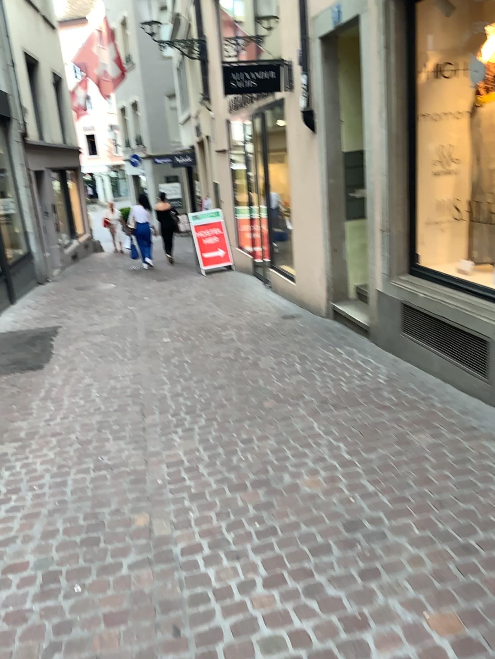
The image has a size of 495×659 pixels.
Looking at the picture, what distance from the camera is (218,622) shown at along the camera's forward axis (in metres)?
2.02

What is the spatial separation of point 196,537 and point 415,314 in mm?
2604

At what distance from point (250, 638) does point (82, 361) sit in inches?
134

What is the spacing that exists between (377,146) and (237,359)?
2031mm

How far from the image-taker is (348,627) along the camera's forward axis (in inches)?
76.0

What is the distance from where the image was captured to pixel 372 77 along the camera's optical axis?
4.20 m

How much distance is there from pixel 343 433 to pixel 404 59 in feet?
9.23

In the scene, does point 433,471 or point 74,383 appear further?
point 74,383

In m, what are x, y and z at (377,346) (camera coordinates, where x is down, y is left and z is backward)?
(0.14, -1.09, -4.78)

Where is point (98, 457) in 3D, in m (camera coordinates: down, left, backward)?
(0.77, 0.89, -3.40)

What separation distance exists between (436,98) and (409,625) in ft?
12.3

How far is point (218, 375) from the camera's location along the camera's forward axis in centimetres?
452

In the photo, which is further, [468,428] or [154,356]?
[154,356]

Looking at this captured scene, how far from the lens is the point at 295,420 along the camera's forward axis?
12.0 feet

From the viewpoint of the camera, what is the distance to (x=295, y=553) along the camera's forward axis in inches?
92.8

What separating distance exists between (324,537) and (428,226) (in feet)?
9.86

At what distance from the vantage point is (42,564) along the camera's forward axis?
2.41 metres

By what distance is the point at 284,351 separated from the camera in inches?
191

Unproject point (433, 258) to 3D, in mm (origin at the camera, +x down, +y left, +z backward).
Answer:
(-584, -1530, -4670)

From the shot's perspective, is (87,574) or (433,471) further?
(433,471)

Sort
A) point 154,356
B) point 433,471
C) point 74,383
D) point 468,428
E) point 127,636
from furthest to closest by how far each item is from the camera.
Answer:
point 154,356
point 74,383
point 468,428
point 433,471
point 127,636

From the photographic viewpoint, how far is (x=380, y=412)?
3633 mm

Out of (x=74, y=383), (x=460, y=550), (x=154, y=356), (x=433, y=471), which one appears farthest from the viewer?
(x=154, y=356)
